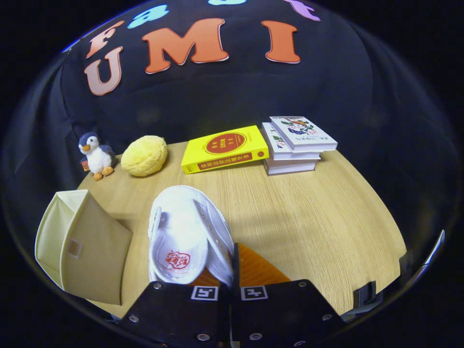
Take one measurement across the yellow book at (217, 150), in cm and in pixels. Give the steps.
True span ~ 24.5 cm
Edges: (183, 157), (264, 141)
Span in the image = sqrt((264 - 183)**2 + (157 - 141)**2) = 83 px
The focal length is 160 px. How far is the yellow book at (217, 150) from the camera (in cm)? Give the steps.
Distance = focal length * true span / span in the image = 160 * 24.5 / 83 = 47.2 cm
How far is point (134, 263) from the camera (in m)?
0.253
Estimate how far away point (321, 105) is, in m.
0.556
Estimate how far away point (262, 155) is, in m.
0.424
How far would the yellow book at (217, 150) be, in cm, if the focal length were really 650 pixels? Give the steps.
Distance = focal length * true span / span in the image = 650 * 24.5 / 83 = 191.9 cm
